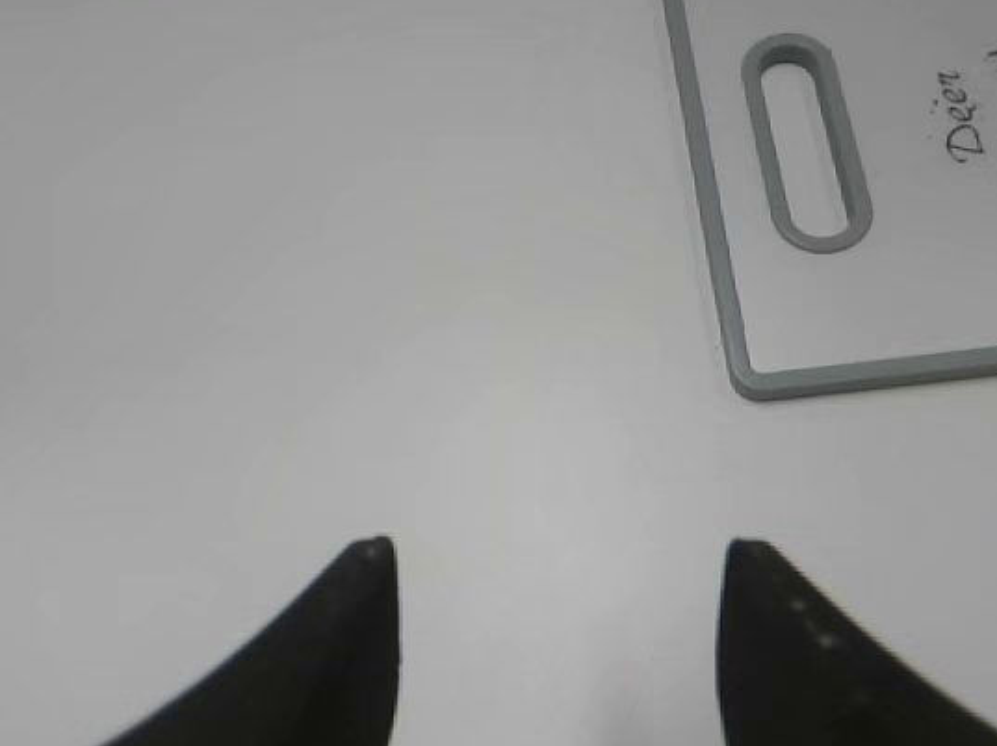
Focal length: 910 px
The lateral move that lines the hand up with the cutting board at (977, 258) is 17 cm to the right.
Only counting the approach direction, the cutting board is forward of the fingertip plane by 25 cm.
